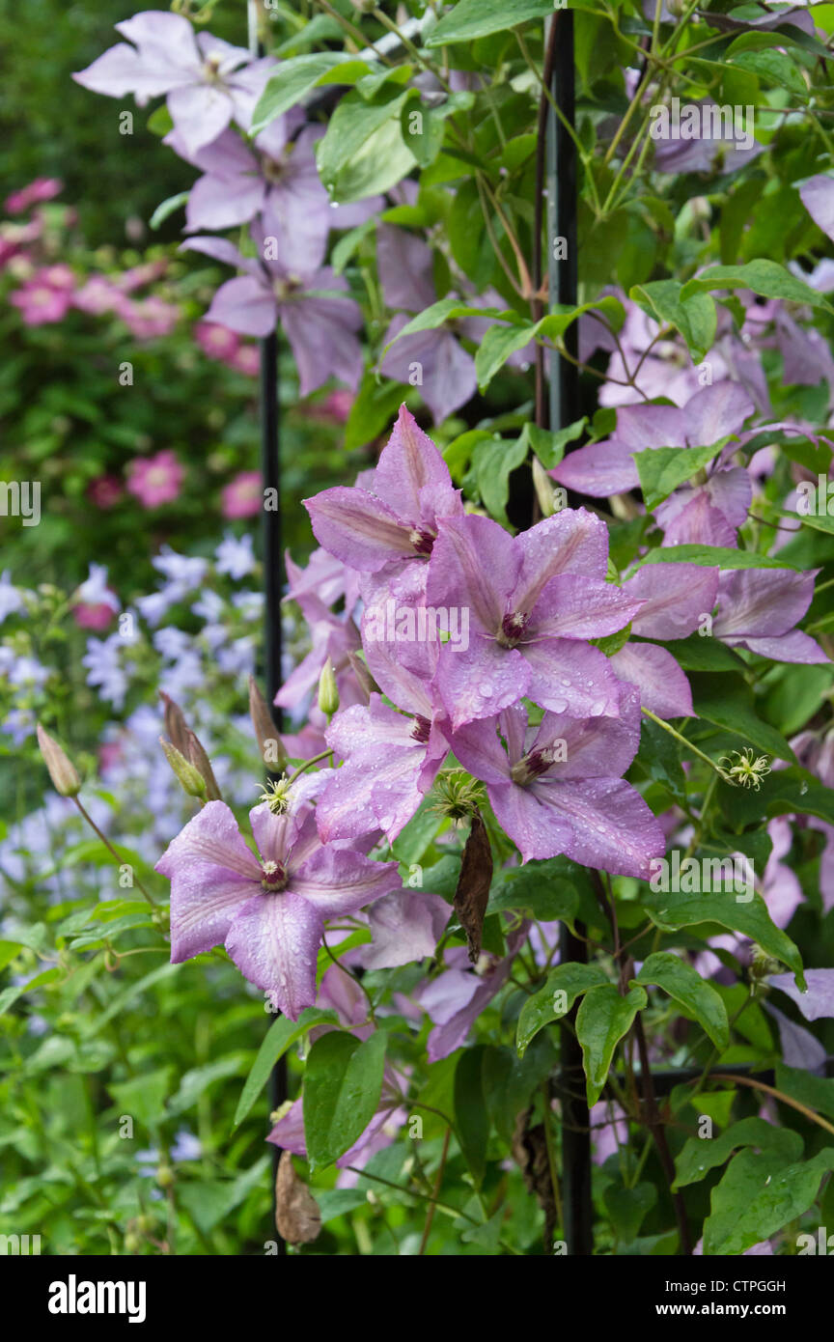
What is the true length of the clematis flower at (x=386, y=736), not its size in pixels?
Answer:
0.125 m
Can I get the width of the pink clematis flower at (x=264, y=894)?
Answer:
0.115 m
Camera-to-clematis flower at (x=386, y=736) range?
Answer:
0.922 m
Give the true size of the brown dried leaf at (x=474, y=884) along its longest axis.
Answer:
0.069 m
